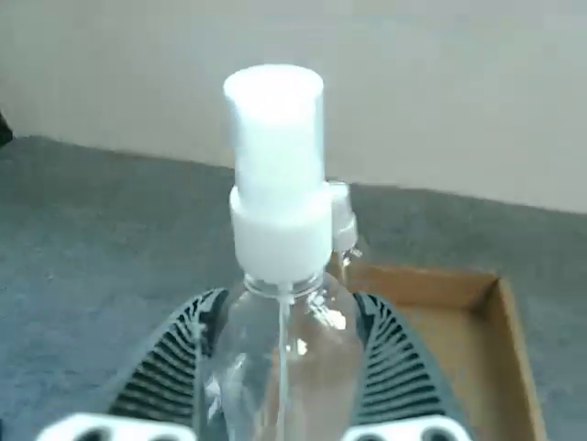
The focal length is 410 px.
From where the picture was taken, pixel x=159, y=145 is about fifty-five centimetres away.
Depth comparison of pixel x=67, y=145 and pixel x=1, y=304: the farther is pixel x=67, y=145.
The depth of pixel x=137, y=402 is eight centimetres.
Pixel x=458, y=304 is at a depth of thirty-two centimetres.
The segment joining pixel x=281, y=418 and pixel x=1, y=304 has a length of forty centimetres.
